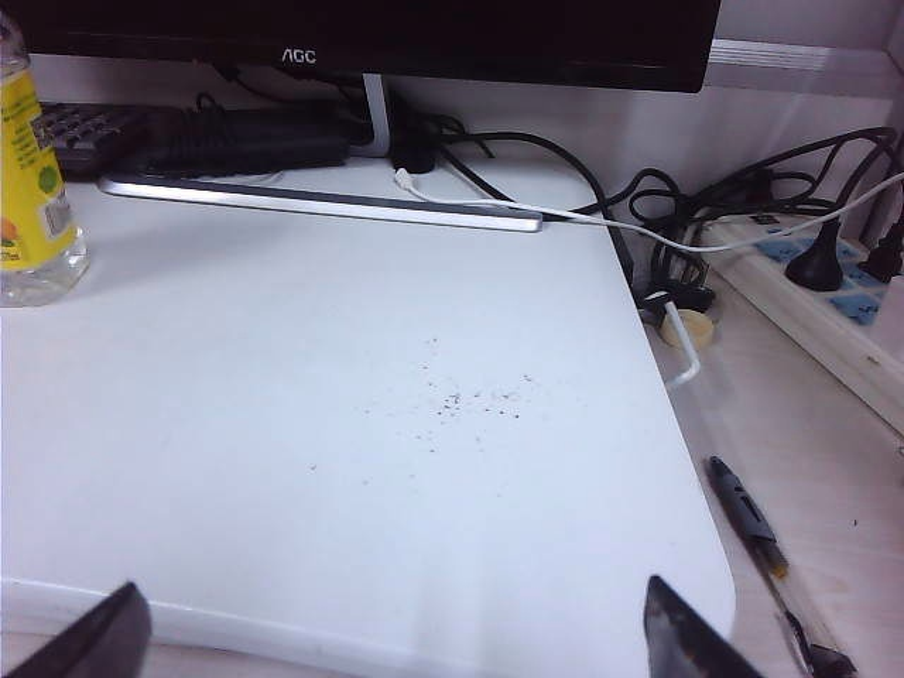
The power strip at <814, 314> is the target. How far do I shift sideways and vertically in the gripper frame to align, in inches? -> Move the gripper 9.1in right and 4.9in down.
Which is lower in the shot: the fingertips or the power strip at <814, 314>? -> The fingertips are lower in the shot.
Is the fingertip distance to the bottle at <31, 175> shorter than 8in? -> nope
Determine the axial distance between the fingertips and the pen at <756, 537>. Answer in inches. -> 5.5in more.
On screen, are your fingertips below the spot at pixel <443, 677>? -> Nope.
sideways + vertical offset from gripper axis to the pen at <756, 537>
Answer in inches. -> Move the gripper 5.4in right and 5.7in down.
